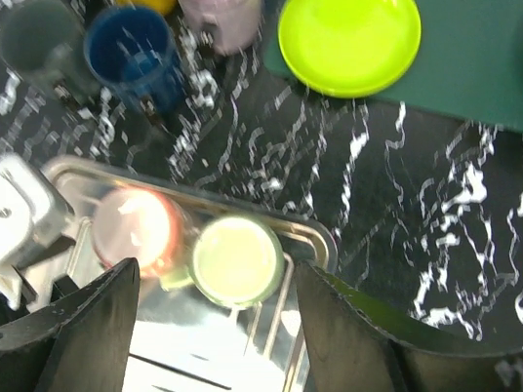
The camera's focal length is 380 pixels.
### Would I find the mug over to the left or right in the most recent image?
Left

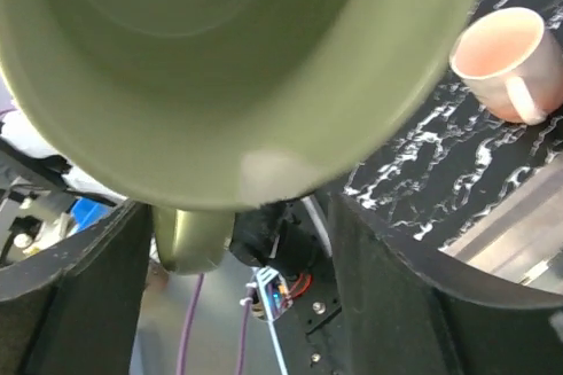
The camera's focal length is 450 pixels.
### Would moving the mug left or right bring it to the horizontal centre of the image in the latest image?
Left

